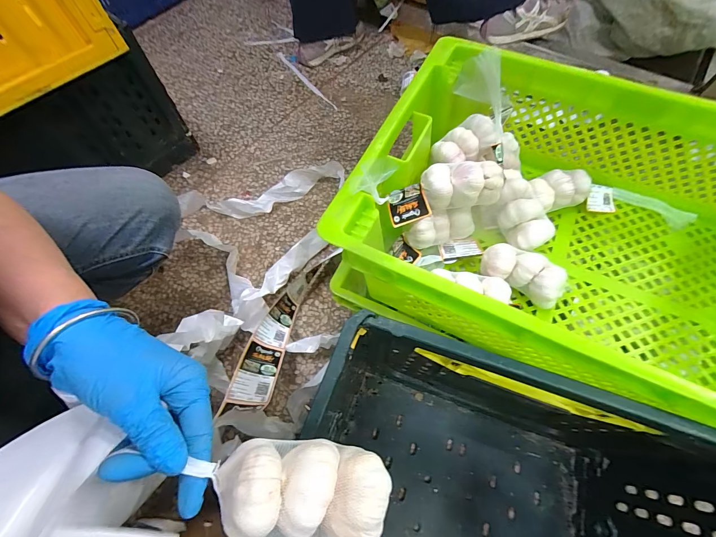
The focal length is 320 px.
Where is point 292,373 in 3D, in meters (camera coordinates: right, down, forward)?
(-0.117, 0.187, 0.569)

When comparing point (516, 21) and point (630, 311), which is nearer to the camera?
point (630, 311)

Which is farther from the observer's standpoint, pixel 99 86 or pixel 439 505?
pixel 99 86

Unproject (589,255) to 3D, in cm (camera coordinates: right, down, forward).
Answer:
(36.9, -2.0, 50.7)

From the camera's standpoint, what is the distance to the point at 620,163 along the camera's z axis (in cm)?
51.2

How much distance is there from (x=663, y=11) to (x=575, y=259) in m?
0.781

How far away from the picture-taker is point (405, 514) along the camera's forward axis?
18.83 inches

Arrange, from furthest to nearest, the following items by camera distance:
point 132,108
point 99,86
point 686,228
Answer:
point 132,108 → point 99,86 → point 686,228

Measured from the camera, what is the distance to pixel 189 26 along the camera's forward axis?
3.954 ft

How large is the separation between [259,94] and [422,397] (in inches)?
37.85

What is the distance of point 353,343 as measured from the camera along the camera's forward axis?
329 mm

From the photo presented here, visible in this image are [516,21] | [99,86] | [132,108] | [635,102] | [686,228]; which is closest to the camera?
[635,102]

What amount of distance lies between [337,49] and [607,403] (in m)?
1.164

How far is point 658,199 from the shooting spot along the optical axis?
523 millimetres

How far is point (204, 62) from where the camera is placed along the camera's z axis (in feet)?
3.517

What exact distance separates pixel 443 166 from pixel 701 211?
43.8cm

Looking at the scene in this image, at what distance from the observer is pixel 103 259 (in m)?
0.412

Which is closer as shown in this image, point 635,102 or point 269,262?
point 635,102

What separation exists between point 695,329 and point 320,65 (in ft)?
3.618

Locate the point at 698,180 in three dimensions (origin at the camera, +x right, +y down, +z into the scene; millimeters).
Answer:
(514, -132, 480)

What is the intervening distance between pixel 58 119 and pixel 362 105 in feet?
2.262

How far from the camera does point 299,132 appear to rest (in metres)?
0.867

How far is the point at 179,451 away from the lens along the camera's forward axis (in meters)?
0.211
